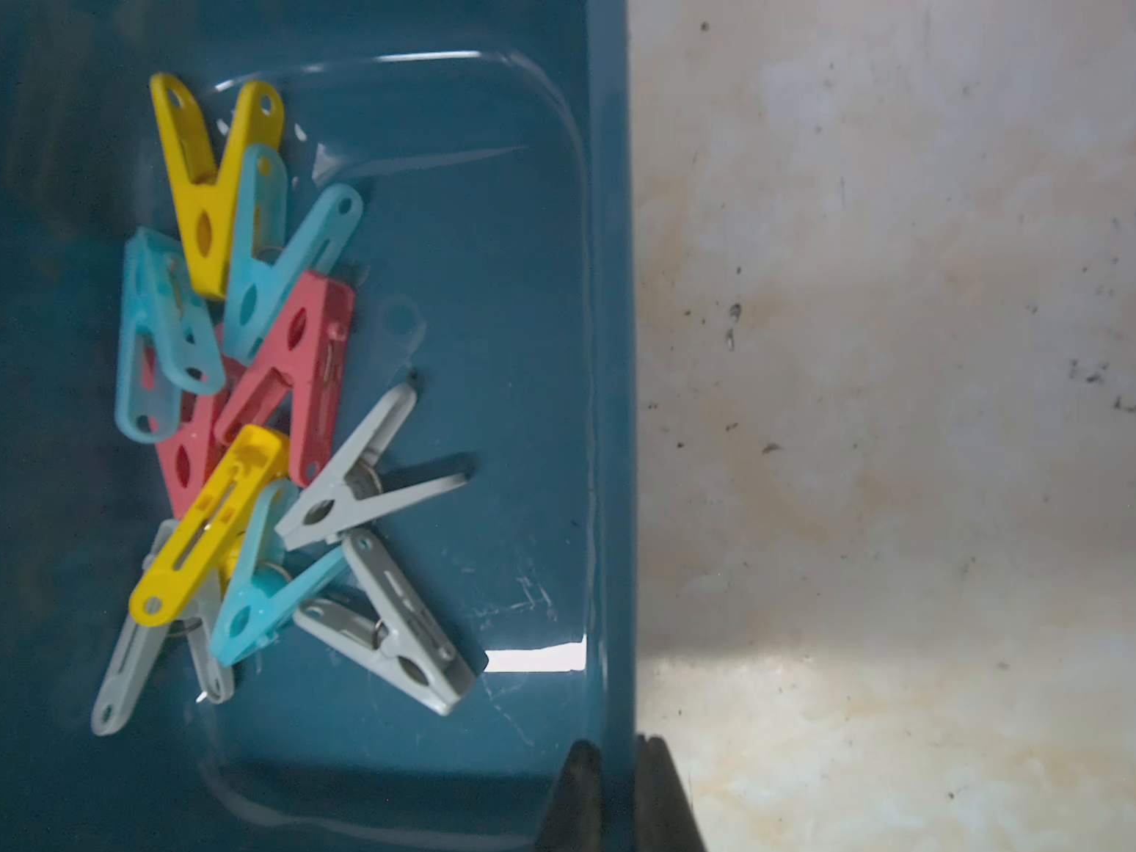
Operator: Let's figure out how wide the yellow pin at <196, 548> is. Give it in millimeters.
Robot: 16 mm
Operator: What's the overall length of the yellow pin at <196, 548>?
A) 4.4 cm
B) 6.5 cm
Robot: B
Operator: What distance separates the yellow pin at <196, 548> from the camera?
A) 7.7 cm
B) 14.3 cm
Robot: B
